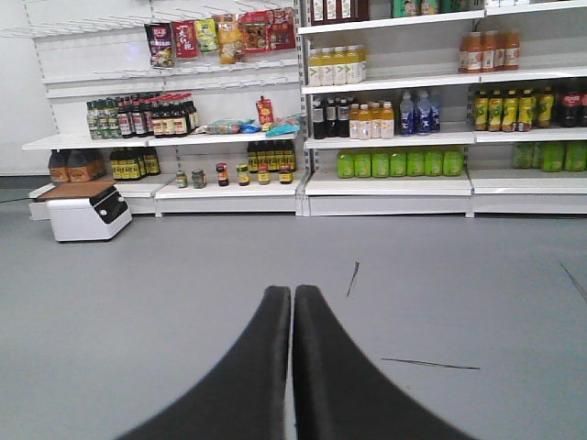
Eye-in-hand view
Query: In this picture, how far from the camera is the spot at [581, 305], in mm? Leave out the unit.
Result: 1629
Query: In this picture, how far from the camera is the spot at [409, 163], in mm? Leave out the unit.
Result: 2594
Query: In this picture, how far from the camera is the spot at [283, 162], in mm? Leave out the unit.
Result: 2820
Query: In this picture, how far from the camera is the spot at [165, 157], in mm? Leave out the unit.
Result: 3128
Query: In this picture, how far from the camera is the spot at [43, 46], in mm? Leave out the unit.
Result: 3042
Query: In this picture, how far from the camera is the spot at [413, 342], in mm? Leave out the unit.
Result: 1524
